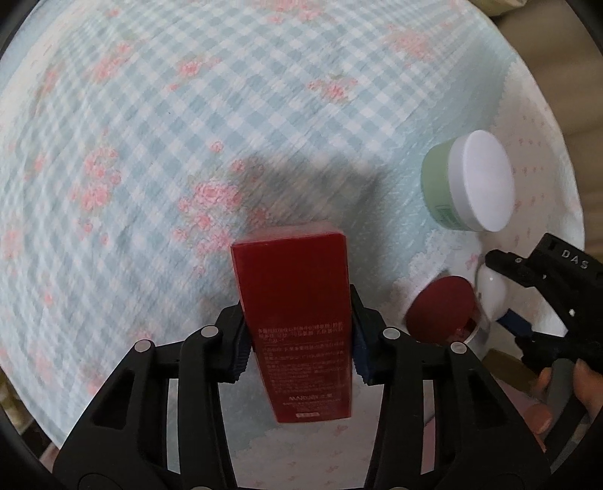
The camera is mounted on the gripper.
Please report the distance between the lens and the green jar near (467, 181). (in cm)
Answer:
Close to 9.6 centimetres.
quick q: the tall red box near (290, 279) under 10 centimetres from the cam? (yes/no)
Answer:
Yes
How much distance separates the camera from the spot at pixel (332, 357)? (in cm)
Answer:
It's roughly 8.7 centimetres from the lens.
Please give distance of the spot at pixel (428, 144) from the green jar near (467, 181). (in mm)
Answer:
About 41 millimetres, straight-line.
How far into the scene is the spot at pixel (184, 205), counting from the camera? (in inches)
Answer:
Approximately 4.2 inches.
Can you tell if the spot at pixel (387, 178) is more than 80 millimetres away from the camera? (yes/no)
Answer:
Yes
